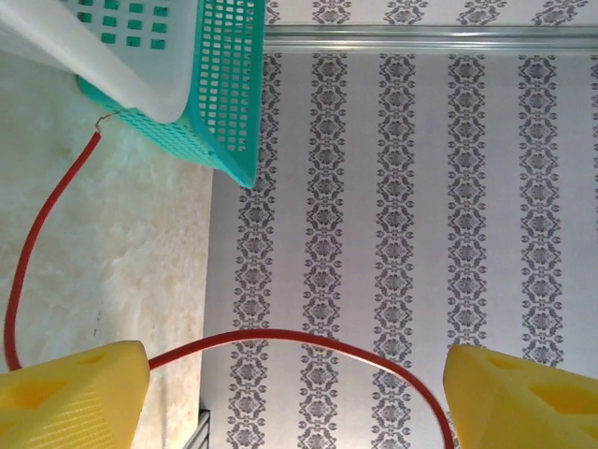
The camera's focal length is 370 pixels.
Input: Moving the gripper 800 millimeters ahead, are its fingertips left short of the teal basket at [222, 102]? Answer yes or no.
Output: No.
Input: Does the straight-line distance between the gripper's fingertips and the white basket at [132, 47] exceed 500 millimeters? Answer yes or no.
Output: No.
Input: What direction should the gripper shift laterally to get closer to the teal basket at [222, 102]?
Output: Left.
